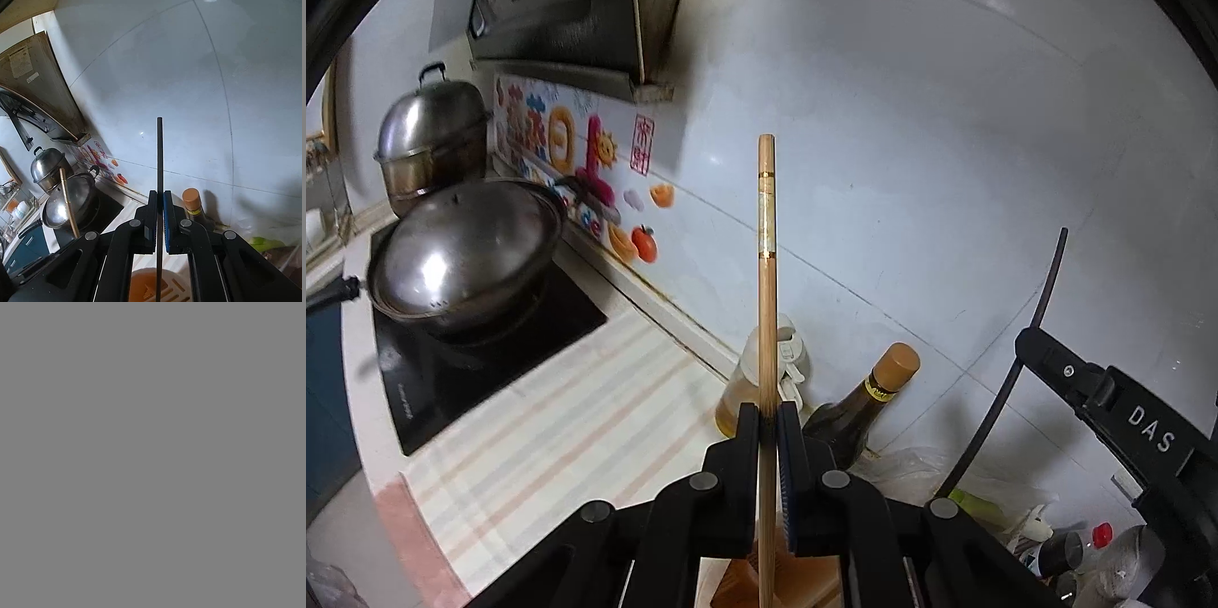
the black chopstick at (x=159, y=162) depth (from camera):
13.1cm
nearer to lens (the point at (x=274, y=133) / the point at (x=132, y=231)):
the point at (x=132, y=231)
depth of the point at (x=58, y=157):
78.4cm
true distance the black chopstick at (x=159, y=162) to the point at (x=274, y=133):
14.7cm
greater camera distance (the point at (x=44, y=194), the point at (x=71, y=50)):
the point at (x=44, y=194)
